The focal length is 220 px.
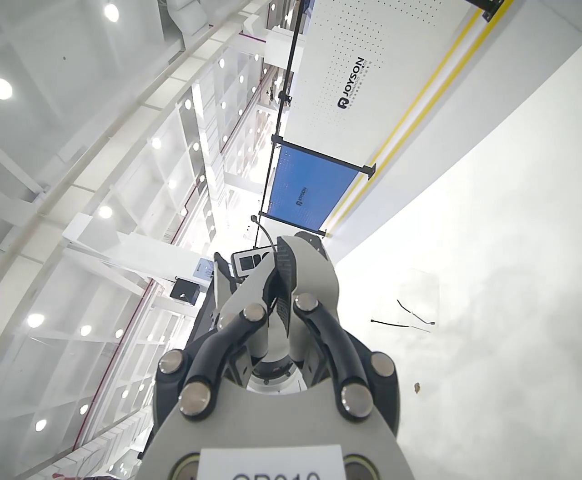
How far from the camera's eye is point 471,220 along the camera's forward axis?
11.56 inches

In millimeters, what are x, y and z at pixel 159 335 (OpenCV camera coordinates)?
(-3090, 2482, 5549)

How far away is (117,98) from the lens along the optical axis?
3594 mm

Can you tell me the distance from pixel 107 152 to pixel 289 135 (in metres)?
3.058

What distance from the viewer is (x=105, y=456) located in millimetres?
3993

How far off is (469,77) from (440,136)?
1.186 feet

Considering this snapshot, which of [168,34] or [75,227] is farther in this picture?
[168,34]

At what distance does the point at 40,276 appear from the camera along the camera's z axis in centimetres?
237.8

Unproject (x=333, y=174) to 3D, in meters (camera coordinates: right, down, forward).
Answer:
(0.473, -0.578, 2.035)

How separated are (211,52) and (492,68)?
5478mm

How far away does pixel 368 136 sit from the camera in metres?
1.703

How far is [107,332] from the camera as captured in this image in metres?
4.047

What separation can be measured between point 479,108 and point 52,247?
4084 mm

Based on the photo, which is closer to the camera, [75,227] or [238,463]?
[238,463]

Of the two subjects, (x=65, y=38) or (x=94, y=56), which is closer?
(x=65, y=38)

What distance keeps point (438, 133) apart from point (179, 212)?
5592mm

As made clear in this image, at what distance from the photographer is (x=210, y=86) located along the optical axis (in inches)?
202.75

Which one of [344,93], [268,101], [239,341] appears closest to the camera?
[239,341]

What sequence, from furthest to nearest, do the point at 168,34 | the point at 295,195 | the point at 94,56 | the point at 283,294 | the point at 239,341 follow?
the point at 168,34
the point at 94,56
the point at 295,195
the point at 283,294
the point at 239,341

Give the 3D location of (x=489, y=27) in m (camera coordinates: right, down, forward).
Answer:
(1.192, -1.204, 1.070)

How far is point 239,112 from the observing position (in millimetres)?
6552

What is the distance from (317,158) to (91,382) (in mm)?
5459

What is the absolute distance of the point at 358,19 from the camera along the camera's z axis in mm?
1226
